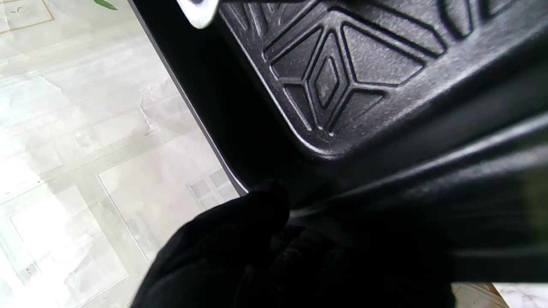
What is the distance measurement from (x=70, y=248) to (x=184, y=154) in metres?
0.289

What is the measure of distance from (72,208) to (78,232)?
0.053 meters

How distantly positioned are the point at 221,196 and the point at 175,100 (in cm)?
27.6

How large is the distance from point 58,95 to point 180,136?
283mm

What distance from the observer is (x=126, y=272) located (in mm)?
466

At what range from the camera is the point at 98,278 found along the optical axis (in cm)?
45.3

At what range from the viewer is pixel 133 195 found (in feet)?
1.673

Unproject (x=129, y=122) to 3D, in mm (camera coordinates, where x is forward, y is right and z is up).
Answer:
(554, -332, 98)

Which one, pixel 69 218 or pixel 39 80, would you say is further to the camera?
pixel 39 80

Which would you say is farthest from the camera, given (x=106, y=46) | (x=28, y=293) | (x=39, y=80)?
(x=106, y=46)

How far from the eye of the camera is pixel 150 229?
0.500 m

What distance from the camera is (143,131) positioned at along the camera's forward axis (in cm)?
55.6

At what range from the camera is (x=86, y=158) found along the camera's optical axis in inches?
19.90

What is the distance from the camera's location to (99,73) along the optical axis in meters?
0.571

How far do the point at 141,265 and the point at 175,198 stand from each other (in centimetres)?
14.8

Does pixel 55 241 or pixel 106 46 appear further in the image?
pixel 106 46

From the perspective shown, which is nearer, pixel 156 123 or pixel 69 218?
pixel 69 218

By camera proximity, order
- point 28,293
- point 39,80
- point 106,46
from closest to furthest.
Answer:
point 28,293, point 39,80, point 106,46

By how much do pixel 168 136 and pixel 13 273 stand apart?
1.260ft

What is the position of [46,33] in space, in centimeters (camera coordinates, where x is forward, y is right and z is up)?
(56.7, -55.1, 32.3)

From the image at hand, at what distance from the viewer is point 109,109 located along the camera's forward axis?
21.70 inches

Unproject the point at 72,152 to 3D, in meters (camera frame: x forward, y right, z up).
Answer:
(0.502, -0.425, 0.025)

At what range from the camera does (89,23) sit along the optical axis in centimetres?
60.4
